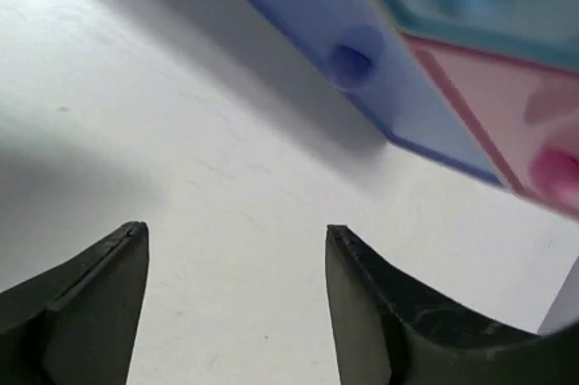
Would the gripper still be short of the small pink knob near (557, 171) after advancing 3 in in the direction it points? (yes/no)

no

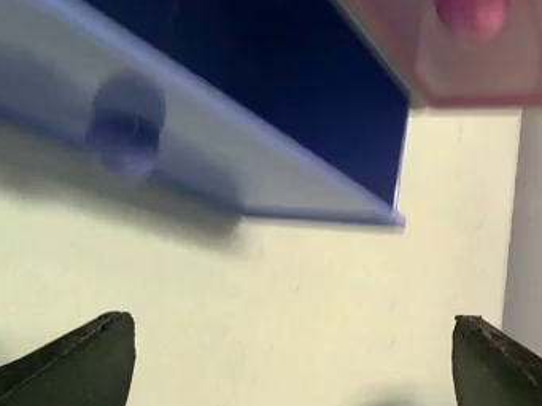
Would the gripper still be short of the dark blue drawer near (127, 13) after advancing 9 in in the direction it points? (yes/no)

no

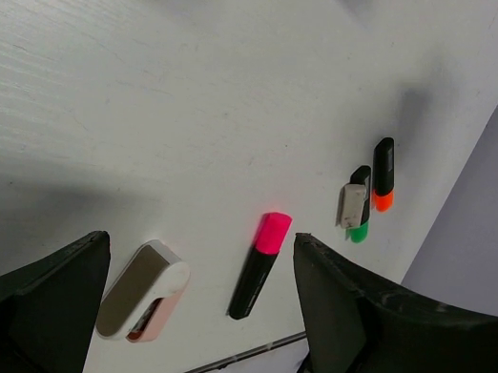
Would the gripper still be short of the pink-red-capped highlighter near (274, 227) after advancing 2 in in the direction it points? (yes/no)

yes

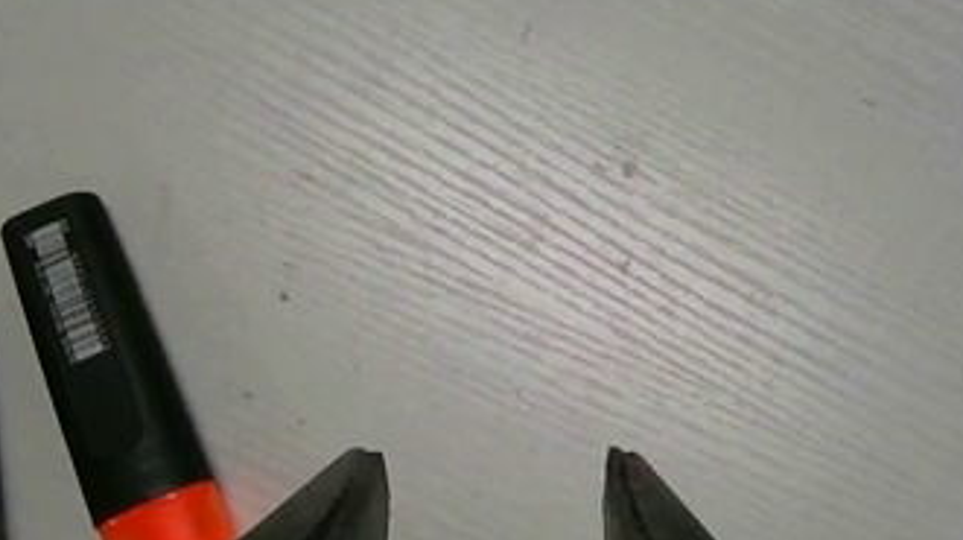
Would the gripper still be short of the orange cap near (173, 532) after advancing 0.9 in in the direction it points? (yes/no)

yes

